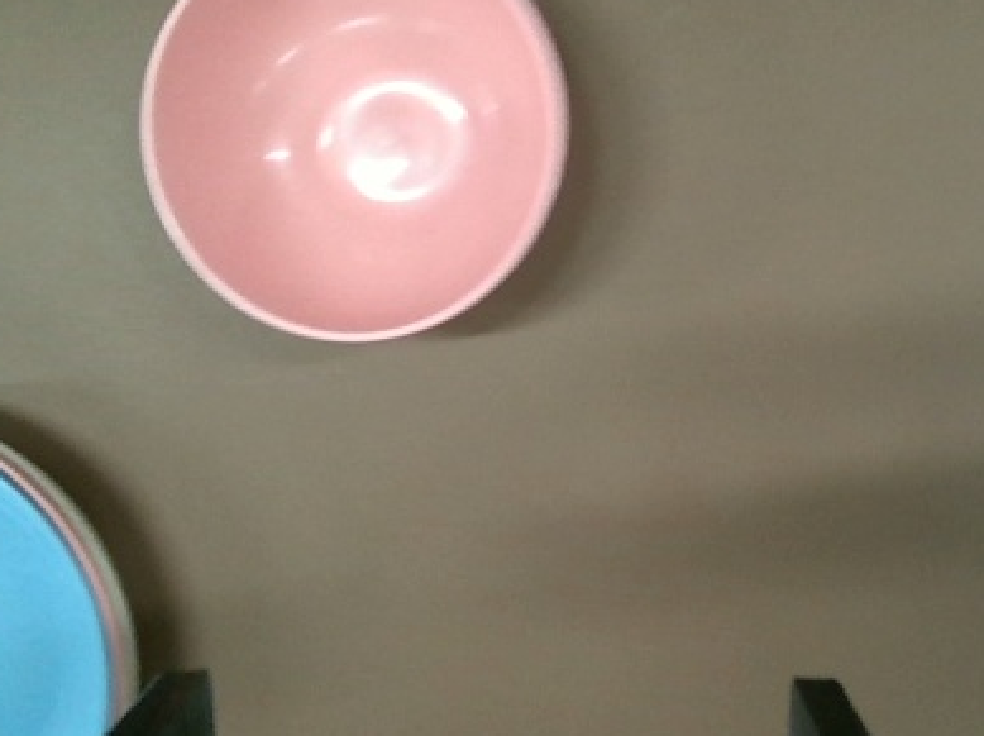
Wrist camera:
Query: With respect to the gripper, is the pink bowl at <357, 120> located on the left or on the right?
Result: left
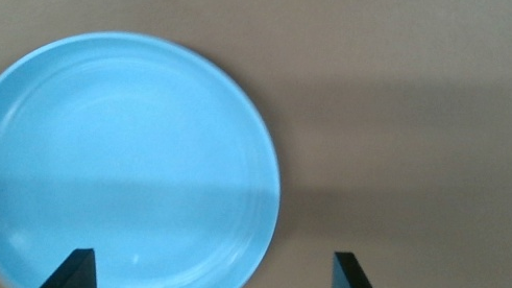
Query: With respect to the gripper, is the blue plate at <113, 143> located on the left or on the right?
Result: left
